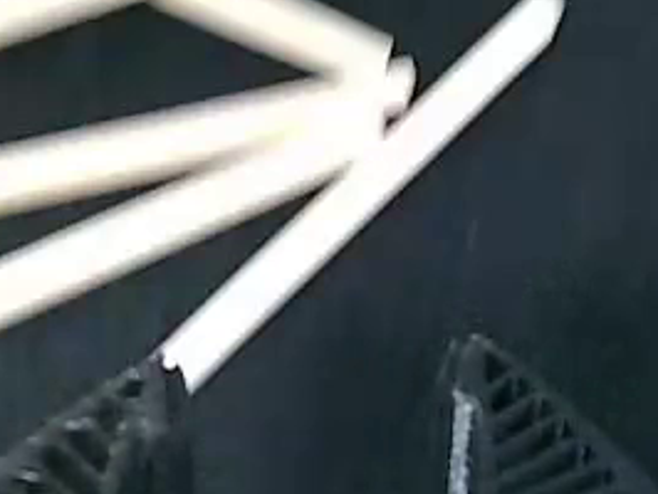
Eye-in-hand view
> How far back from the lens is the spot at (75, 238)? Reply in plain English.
I'd say 15.6cm.
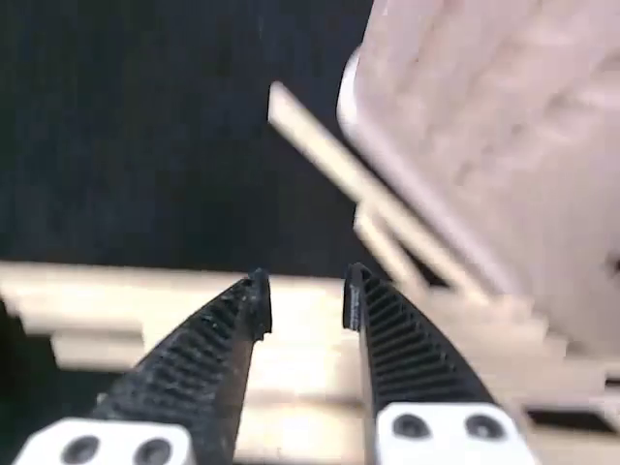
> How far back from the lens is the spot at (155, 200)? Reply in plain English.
I'd say 16.2cm.
